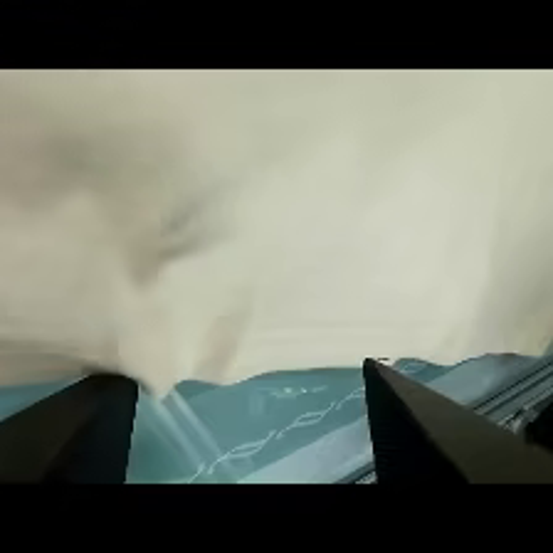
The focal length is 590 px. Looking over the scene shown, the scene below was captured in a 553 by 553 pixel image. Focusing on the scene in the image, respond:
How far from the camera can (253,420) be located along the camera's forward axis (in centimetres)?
23.2

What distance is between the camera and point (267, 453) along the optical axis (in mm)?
250

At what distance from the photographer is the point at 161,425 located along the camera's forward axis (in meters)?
0.203

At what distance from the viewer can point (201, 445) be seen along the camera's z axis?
22.1cm

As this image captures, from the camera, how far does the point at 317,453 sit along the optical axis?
275 millimetres

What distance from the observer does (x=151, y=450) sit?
20.6 cm

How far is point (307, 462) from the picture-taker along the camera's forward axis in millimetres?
274
